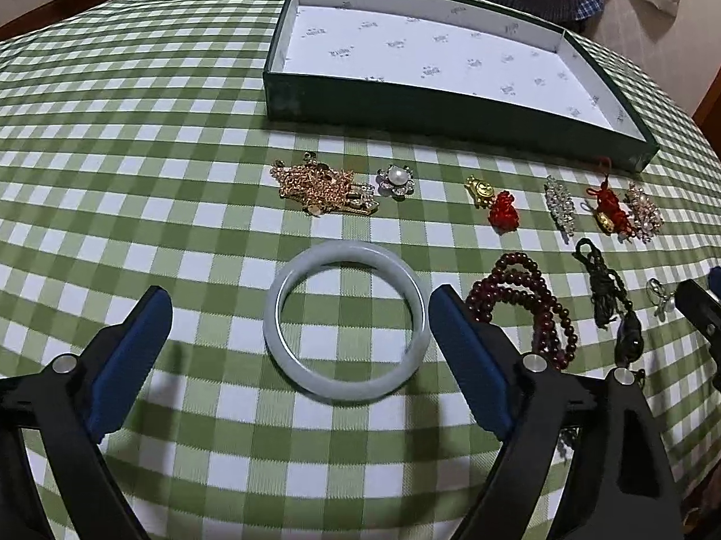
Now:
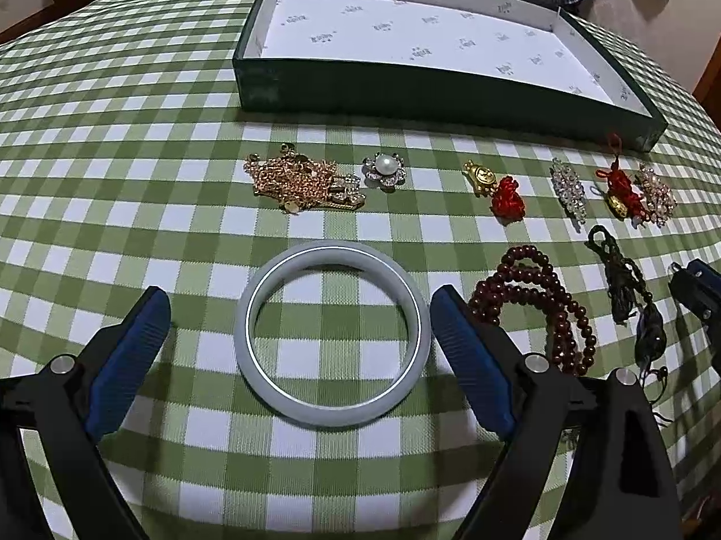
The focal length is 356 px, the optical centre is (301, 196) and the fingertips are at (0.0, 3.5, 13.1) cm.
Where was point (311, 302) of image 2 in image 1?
[330, 294]
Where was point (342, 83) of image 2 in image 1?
[360, 100]
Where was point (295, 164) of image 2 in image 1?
[317, 172]
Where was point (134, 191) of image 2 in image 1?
[167, 189]
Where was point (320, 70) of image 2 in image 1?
[341, 87]
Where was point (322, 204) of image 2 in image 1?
[341, 208]
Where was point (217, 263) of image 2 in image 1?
[248, 257]
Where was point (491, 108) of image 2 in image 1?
[493, 128]
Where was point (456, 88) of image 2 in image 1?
[462, 108]
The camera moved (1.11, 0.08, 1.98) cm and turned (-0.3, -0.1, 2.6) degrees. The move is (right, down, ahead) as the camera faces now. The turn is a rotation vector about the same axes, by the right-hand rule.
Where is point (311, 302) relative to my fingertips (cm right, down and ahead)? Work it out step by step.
Same point in image 1: (330, 294)
Lens distortion: small
Without the rotation = (330, 294) rotated by (0.3, 0.1, -2.6) degrees = (335, 291)
Parallax in x = 335 - 311 = 24 px
Pixels from centre = 335 - 301 = 34 px
Depth = (focal length × move right - pixels from centre × move ahead) / parallax = (356 × 1.11 - 34 × 1.98) / 24 = (395.16 - 67.32) / 24 = 327.84 / 24 = 13.7 cm
Right of the camera = (x - centre x) × depth / focal length = (311 - 301) × 13.7 / 356 = 0.4 cm
Down from the camera = (y - centre y) × depth / focal length = (302 - 196) × 13.7 / 356 = 4.1 cm
Offset = (right, down, depth) - fingertips = (0.4, 4.1, 13.7) - (0.0, 3.5, 13.1) = (0.4, 0.6, 0.6) cm
Between the fingers? yes
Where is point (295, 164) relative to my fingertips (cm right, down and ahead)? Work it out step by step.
Same point in image 1: (317, 172)
Lens distortion: small
Without the rotation = (317, 172) rotated by (0.3, 0.1, -2.6) degrees = (316, 169)
Parallax in x = 316 - 295 = 21 px
Pixels from centre = 316 - 301 = 15 px
Depth = (focal length × move right - pixels from centre × move ahead) / parallax = (356 × 1.11 - 15 × 1.98) / 21 = (395.16 - 29.7) / 21 = 365.46 / 21 = 17.4 cm
Right of the camera = (x - centre x) × depth / focal length = (295 - 301) × 17.4 / 356 = -0.3 cm
Down from the camera = (y - centre y) × depth / focal length = (164 - 196) × 17.4 / 356 = -1.6 cm
Offset = (right, down, depth) - fingertips = (-0.3, -1.6, 17.4) - (0.0, 3.5, 13.1) = (-0.3, -5.1, 4.3) cm
Between the fingers? no
